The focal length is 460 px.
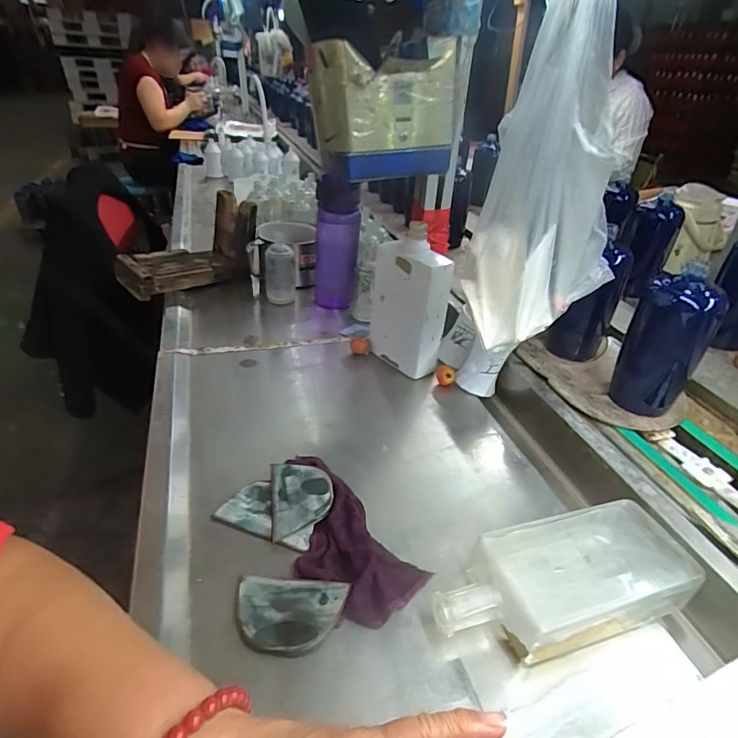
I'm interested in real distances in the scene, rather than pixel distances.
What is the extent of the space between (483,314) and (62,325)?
1075 millimetres

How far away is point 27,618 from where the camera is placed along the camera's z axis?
240 mm

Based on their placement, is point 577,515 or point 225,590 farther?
point 577,515

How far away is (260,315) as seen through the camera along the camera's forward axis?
819mm

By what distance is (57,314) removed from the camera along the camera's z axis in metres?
1.096

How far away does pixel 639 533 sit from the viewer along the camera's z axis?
1.351ft

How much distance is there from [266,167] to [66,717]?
1.538 m

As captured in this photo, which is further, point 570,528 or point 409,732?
point 570,528

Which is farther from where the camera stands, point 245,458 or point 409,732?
point 245,458

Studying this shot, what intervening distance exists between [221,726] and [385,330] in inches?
20.96

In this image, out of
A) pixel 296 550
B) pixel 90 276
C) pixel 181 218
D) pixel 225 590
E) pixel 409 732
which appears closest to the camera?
pixel 409 732

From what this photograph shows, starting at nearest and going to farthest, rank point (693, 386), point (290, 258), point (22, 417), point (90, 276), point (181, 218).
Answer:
1. point (693, 386)
2. point (290, 258)
3. point (90, 276)
4. point (181, 218)
5. point (22, 417)

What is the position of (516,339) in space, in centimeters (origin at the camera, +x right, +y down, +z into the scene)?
(15.5, -3.1, 48.6)

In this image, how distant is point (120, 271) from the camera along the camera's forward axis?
2.729ft

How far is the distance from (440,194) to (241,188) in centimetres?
78.5

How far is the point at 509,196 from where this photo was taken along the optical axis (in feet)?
1.371

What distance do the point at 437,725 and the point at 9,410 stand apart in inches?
78.49

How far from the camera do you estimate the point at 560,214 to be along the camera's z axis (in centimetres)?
45.0

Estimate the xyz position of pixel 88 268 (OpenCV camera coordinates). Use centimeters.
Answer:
(-62.4, -22.4, 103.1)

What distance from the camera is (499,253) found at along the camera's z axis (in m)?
0.434

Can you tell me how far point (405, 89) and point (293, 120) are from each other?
7.253ft

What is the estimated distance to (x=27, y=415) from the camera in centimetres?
167.7

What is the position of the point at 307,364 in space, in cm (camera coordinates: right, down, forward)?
(-9.1, -0.7, 68.8)
